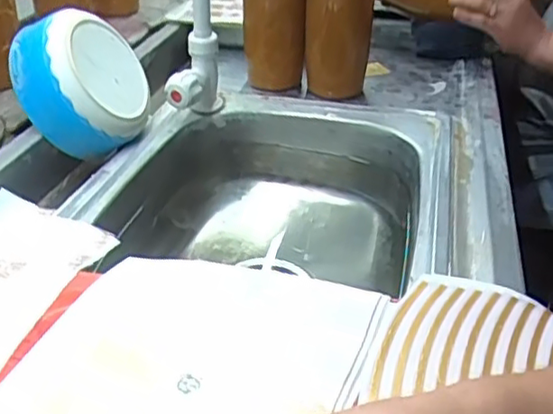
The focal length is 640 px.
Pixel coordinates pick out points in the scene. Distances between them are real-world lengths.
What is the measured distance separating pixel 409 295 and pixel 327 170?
0.353m

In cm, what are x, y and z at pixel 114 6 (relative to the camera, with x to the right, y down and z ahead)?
(-25.9, -31.9, 102.1)

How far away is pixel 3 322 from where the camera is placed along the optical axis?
463 millimetres

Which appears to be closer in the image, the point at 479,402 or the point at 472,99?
the point at 479,402

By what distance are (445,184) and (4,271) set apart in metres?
0.424

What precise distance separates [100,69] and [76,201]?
0.484 ft

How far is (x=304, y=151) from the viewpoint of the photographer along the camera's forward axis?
82.2 centimetres

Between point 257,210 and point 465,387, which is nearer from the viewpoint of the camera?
point 465,387

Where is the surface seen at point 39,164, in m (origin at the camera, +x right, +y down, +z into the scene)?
(-0.240, -0.043, 0.650)

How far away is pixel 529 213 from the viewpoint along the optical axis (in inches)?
42.90

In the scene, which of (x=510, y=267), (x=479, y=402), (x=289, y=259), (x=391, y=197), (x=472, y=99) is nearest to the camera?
(x=479, y=402)

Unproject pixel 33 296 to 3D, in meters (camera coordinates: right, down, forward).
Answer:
(-0.185, 0.068, 0.490)

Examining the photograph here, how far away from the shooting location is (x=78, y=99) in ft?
2.039

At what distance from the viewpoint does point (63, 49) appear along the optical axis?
0.621 metres

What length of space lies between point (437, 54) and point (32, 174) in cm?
66.9

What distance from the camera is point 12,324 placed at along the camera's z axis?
46.1 cm

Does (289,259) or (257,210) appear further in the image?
(257,210)

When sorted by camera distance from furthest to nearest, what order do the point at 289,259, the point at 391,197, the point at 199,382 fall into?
the point at 391,197
the point at 289,259
the point at 199,382

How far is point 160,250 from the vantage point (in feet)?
2.744

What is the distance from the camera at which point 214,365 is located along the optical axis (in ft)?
1.398

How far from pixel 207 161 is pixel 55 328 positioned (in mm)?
377

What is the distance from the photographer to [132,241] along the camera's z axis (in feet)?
2.715
